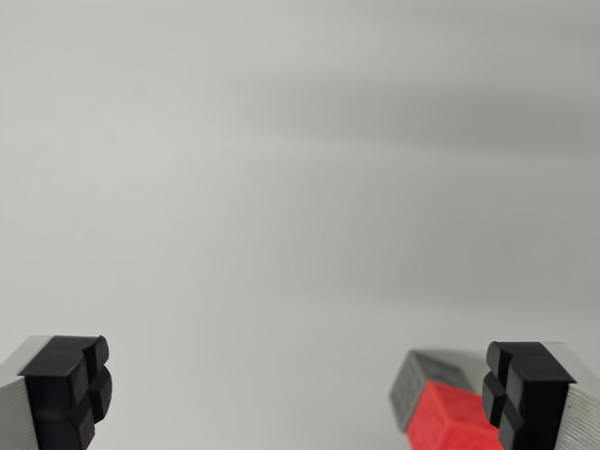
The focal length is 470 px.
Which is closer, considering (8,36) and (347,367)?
(8,36)

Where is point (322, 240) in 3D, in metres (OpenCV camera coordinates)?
(0.015, 0.012, 0.430)

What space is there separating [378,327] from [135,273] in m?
0.231

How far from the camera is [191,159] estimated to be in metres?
0.410

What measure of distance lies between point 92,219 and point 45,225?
0.042 metres

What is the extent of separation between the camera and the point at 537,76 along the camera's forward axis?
1.306 ft

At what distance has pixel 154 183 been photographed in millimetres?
415

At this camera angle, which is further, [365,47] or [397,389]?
[397,389]

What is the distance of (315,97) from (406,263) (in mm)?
171

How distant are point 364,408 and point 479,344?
0.423 ft

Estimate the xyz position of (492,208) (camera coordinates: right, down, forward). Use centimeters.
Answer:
(16.6, -1.6, 42.6)

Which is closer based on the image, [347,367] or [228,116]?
[228,116]

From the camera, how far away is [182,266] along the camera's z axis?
43.4cm

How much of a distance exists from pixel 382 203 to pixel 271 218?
0.330 feet

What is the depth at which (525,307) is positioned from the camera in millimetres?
451

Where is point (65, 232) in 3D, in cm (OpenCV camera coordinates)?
(-21.4, 0.6, 42.4)

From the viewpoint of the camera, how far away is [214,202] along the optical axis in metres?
0.420

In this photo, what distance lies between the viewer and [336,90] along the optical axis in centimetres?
39.8

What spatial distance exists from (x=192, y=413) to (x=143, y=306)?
0.121 meters

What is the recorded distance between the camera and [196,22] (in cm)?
38.3

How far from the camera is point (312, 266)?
43.6cm
